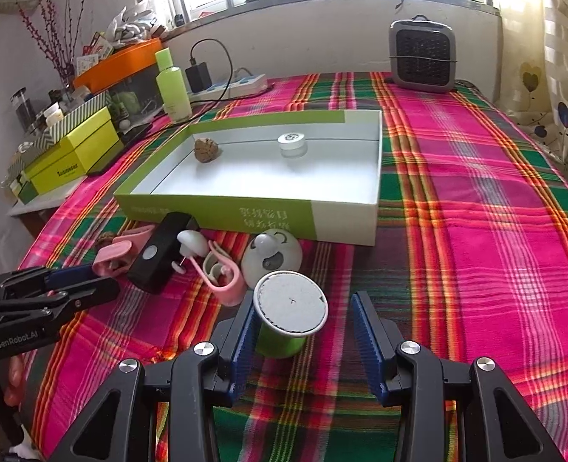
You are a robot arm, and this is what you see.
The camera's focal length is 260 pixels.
Query: Please report the distance between the lens and the spot at pixel (357, 278). Answer in millimeters. Number only.
Result: 149
Query: Is the green-sided box @ (221, 213) in front of the spot at pixel (357, 377), as seen from the camera?
Result: no
Query: Camera distance of the spot at pixel (393, 19)? Answer in millimeters. Number only.
Result: 436
Query: Answer this for the image: the spot at pixel (173, 284) closer to the camera than the spot at pixel (296, 165)?
Result: yes
